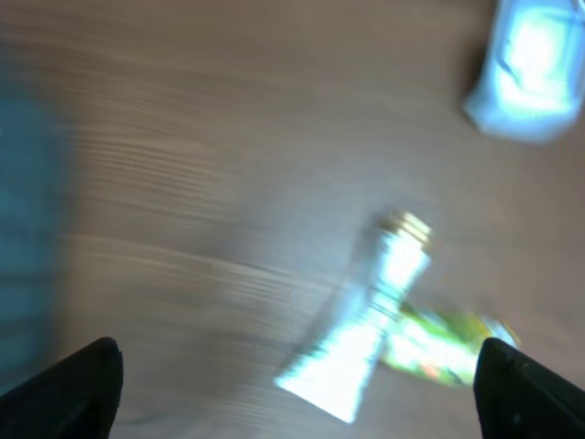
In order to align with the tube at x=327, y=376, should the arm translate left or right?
Right.
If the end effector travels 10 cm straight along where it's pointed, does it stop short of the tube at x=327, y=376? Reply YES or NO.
YES.
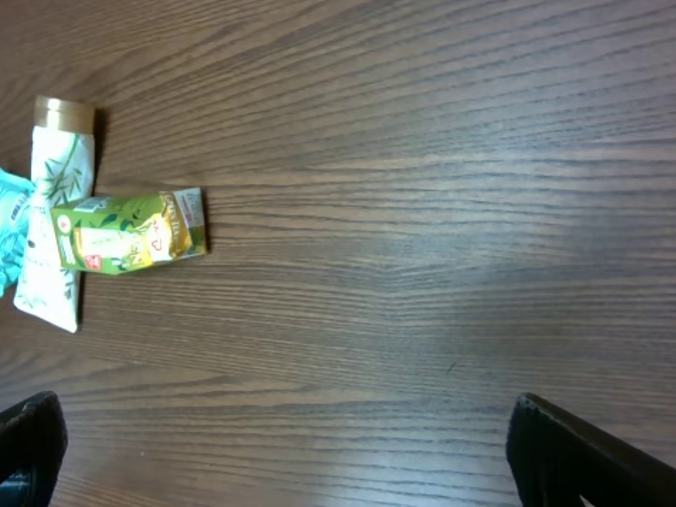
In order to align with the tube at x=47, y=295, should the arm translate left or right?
Left.
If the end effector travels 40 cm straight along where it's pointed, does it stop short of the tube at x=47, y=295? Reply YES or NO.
NO.
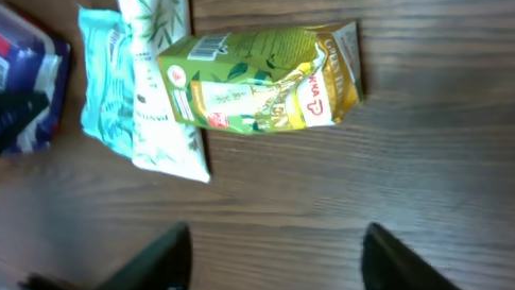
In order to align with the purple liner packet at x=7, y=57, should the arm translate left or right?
Left.
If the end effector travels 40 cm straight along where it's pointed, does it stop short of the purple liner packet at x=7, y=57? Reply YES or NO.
NO.
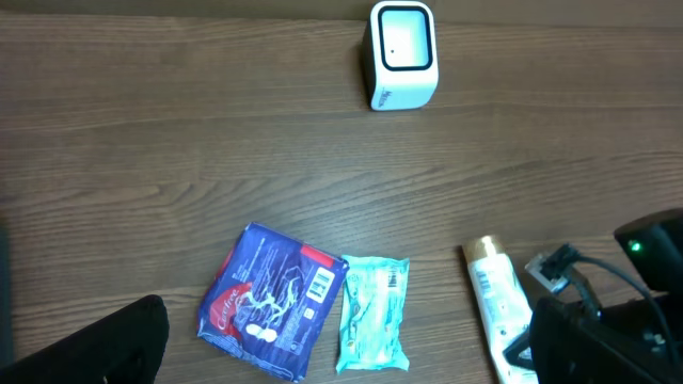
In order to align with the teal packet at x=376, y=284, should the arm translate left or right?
Right.
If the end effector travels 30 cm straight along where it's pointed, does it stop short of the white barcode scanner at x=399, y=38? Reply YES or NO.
YES.
